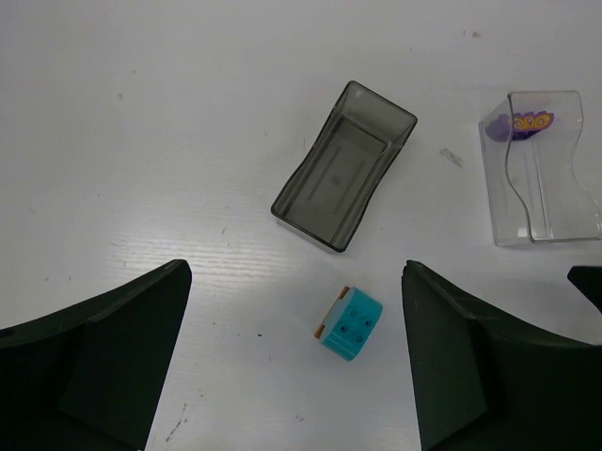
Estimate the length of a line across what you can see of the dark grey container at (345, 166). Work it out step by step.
True span ≈ 16.1 cm
Edges: (305, 233), (383, 98)
Apparent span = √((383 - 305)² + (233 - 98)²) = 156 px
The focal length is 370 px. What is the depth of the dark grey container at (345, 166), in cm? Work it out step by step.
Depth = focal length · true span / apparent span = 370 · 16.1 / 156 = 38.2 cm
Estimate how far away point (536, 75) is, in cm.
45.7
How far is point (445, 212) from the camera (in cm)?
42.3
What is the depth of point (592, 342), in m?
0.413
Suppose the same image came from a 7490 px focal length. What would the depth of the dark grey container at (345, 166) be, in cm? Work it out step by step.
Depth = focal length · true span / apparent span = 7490 · 16.1 / 156 = 773.0 cm
